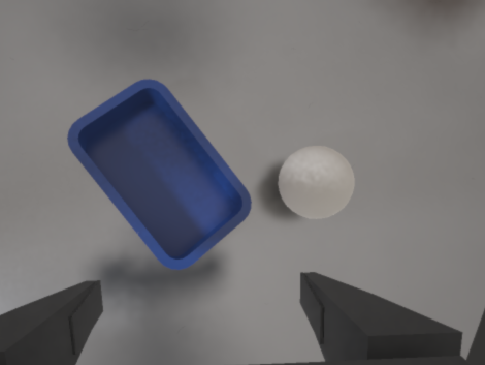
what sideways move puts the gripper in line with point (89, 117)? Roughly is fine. 79 millimetres left
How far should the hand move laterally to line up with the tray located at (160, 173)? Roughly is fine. 36 millimetres left
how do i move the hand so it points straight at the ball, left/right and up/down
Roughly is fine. 77 millimetres right, 44 millimetres up
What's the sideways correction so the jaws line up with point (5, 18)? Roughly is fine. 153 millimetres left
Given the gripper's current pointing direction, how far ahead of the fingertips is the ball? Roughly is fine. ~72 millimetres
